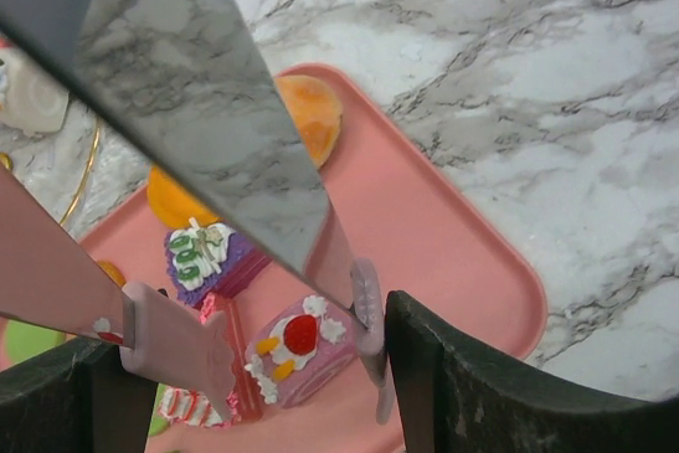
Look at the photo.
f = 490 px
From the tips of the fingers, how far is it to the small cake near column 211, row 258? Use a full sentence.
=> The Euclidean distance from the gripper fingertips to the small cake near column 211, row 258 is 12.5 centimeters.
